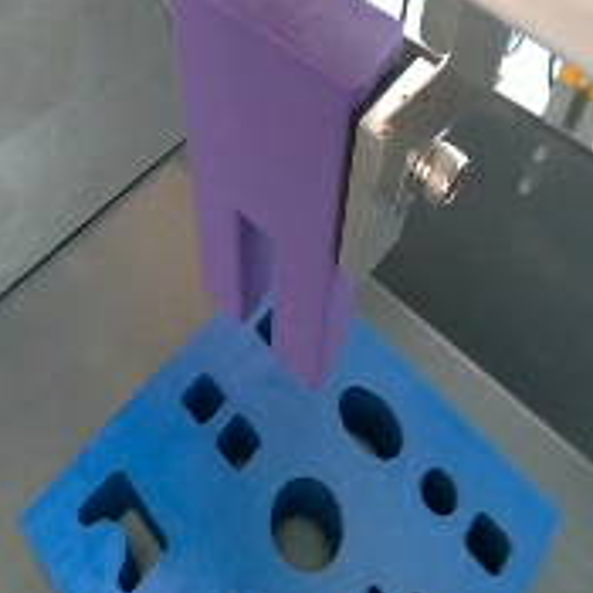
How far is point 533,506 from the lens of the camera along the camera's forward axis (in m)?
0.33

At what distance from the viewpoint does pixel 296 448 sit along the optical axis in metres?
0.33

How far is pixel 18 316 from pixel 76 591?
0.21m

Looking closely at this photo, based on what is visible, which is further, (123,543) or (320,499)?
(320,499)

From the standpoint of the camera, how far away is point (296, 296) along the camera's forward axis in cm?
15.9

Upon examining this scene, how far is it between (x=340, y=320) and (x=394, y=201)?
0.06 meters

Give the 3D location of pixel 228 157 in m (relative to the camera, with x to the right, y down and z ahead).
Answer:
(-0.018, -0.028, 0.141)

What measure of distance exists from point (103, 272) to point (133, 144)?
108 millimetres

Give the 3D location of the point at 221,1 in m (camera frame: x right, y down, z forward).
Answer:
(-0.016, -0.048, 0.112)

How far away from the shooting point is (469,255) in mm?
408

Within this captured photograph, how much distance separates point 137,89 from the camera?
19.72 inches

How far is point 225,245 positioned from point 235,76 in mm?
55

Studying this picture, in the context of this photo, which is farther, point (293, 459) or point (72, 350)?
point (72, 350)

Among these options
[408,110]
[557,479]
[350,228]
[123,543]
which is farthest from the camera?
[557,479]

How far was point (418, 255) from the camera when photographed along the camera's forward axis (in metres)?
0.43

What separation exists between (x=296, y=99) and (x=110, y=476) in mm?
261

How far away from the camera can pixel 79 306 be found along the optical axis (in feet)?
1.41

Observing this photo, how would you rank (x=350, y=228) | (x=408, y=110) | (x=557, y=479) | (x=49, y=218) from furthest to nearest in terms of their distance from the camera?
1. (x=49, y=218)
2. (x=557, y=479)
3. (x=350, y=228)
4. (x=408, y=110)

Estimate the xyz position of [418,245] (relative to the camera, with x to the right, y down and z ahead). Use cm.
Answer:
(9.7, -3.1, 43.2)

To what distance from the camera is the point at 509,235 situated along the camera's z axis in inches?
15.10

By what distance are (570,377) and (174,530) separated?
28.4 cm

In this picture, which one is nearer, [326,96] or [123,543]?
[326,96]

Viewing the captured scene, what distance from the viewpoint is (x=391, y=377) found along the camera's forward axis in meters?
0.36
